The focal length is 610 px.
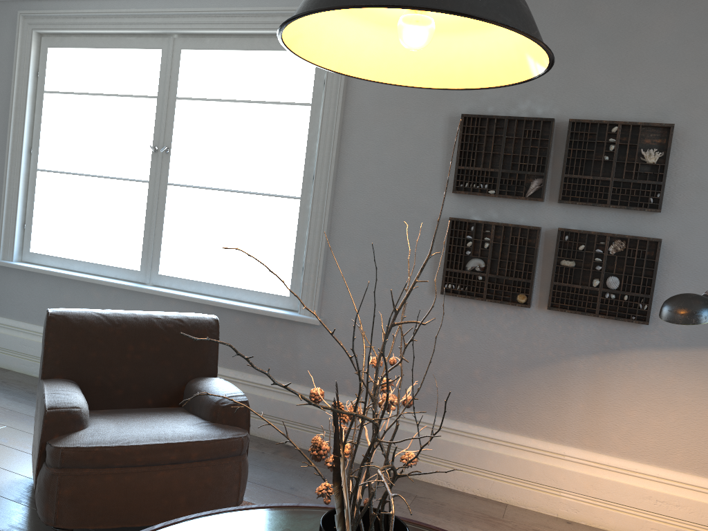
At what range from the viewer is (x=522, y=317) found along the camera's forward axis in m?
3.18

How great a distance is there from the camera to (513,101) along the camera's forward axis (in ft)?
10.5

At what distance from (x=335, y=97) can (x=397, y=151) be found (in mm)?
488

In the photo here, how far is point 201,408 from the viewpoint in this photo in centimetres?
268

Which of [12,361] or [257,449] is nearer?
[257,449]

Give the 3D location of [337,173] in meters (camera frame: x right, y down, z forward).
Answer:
(-0.09, -0.51, 3.54)

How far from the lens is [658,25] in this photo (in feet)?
9.64

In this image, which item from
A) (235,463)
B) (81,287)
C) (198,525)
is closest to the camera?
(198,525)

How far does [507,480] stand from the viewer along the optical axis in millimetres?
3183

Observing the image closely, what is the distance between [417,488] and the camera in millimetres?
3236

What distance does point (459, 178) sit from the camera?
10.8 ft

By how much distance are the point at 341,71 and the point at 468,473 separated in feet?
8.34

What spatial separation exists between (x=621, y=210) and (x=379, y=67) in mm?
2083

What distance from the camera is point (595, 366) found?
120 inches

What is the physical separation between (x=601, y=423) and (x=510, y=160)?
1393 mm

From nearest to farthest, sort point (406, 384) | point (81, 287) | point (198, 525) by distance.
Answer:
point (198, 525), point (406, 384), point (81, 287)

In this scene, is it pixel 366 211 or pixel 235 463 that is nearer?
pixel 235 463

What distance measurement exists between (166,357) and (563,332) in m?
1.97

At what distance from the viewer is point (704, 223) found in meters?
2.88

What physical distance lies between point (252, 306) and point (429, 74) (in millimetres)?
2564

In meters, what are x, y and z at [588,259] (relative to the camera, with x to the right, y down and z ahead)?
(1.17, -0.01, 3.05)

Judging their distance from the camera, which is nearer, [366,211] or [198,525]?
[198,525]

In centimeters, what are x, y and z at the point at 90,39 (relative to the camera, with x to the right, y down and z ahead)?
(-182, -153, 423)
